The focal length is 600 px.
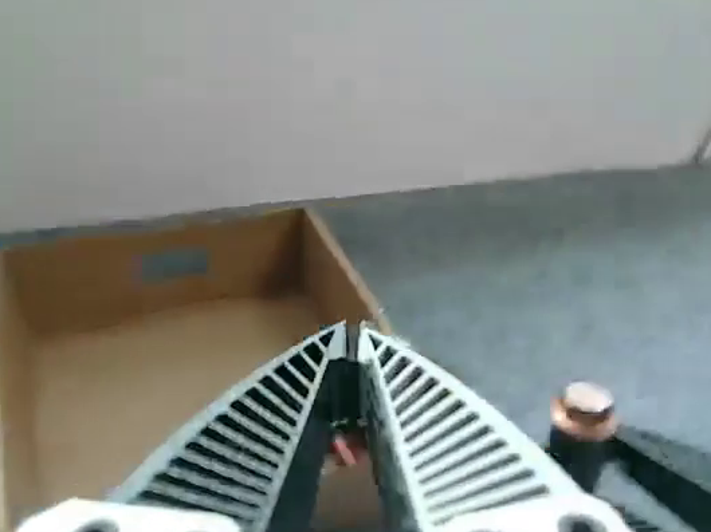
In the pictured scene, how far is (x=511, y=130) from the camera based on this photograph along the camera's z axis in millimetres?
541

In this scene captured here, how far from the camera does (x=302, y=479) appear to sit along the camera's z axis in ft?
0.324

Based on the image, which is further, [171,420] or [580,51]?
[580,51]

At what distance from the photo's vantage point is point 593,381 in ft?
1.279

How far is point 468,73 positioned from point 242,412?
17.37 inches

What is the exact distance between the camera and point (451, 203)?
54.4 cm

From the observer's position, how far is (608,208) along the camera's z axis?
56.4 cm

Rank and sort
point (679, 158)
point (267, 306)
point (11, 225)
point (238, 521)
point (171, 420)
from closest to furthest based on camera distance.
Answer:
point (238, 521)
point (171, 420)
point (267, 306)
point (11, 225)
point (679, 158)

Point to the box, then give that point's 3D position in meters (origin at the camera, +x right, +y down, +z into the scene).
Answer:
[150,370], at (-0.120, 0.062, 0.365)

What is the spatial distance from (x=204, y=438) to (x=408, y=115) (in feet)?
1.428

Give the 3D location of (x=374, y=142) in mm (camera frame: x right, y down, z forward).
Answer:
(16, -103, 503)

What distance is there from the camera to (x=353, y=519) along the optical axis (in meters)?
0.282

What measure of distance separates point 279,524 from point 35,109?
39.6 cm

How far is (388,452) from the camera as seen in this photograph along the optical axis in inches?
3.83

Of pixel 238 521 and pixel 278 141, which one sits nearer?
pixel 238 521

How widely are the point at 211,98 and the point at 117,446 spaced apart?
0.242 metres

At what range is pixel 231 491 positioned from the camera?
0.282 ft

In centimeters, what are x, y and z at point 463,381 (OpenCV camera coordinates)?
(6.8, 7.2, 37.8)
